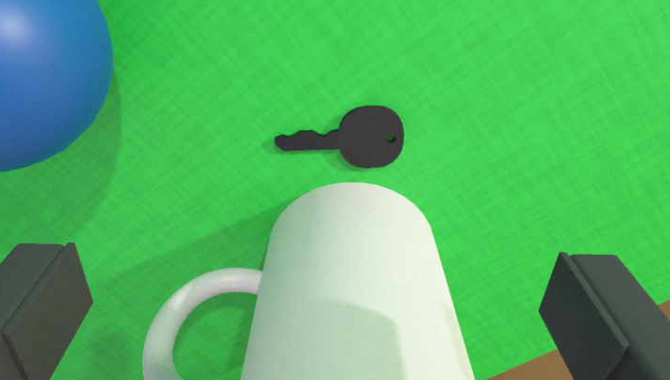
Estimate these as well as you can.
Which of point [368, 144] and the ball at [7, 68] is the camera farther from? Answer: It's point [368, 144].
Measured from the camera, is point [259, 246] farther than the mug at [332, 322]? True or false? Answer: true
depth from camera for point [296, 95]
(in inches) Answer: Point [296, 95] sits about 7.2 inches away.
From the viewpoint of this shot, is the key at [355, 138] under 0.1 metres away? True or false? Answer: false
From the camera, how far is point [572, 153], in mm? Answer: About 196 millimetres from the camera.
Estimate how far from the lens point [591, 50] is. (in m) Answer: Somewhere near 0.175 metres.
